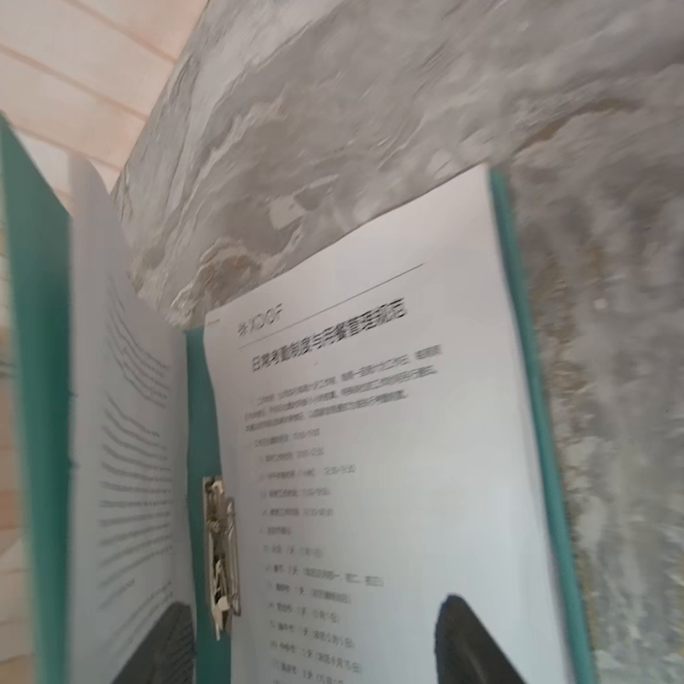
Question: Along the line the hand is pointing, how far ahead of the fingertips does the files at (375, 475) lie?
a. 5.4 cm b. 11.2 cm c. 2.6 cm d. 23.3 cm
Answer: b

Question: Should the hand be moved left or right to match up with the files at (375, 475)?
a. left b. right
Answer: b

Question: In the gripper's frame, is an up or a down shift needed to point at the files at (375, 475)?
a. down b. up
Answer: a

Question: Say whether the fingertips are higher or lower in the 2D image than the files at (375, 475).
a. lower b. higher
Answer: a

